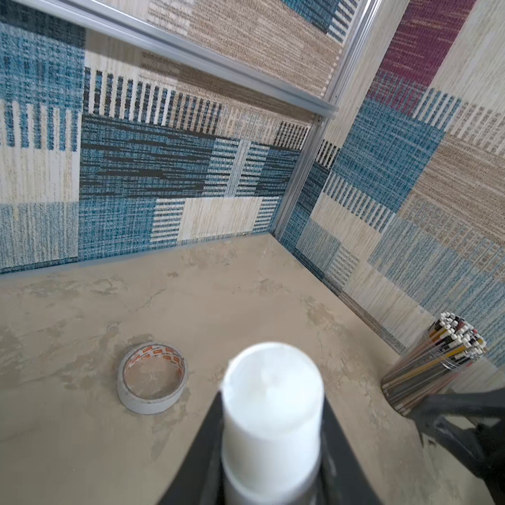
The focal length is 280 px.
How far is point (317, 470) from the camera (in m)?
0.070
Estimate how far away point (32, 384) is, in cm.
34.9
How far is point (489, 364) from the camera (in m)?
0.603
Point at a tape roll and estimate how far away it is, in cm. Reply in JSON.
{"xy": [148, 351], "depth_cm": 42.6}
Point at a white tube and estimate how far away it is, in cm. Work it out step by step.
Pixel: (272, 388)
Endpoints: (224, 422), (320, 422)
Size in the image = 320 - 224 = 96 px
True size ≈ 2.1 cm
Depth = focal length * true size / size in the image = 280 * 2.1 / 96 = 6.1 cm
